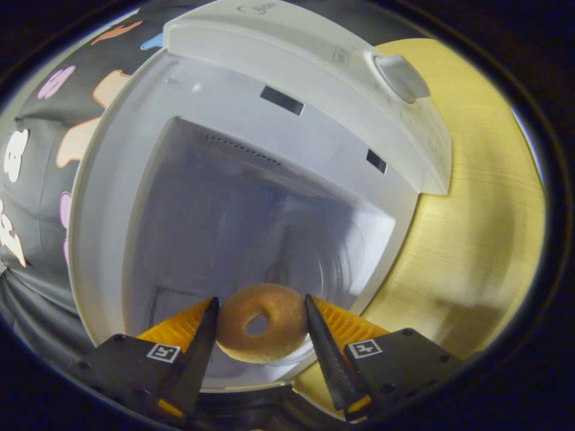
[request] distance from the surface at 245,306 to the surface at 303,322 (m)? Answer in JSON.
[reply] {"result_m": 0.040}
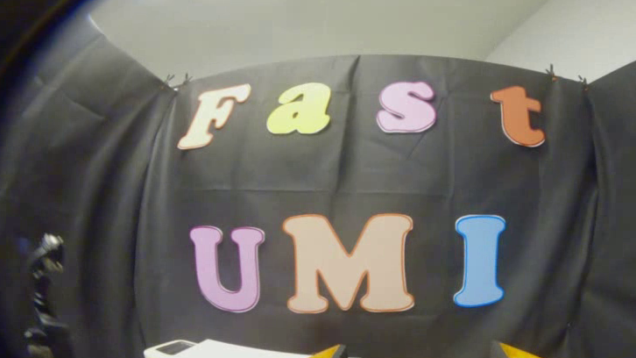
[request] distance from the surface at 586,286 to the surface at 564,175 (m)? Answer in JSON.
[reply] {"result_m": 0.460}
